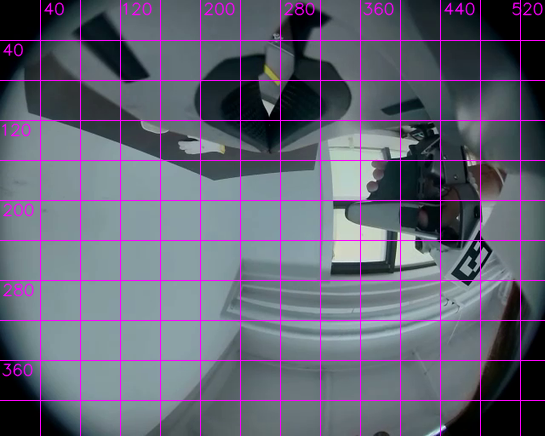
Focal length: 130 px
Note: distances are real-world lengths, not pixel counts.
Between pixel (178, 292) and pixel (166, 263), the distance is 23.6 centimetres.
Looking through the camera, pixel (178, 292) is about 70.1 centimetres away.
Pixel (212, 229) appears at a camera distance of 110.3 centimetres.
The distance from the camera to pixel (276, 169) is 85.6 centimetres.
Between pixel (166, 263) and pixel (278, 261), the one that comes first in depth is pixel (166, 263).
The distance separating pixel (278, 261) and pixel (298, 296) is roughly 53.1 centimetres.
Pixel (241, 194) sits 161.9 centimetres from the camera.
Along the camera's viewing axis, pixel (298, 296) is 146.4 centimetres out.
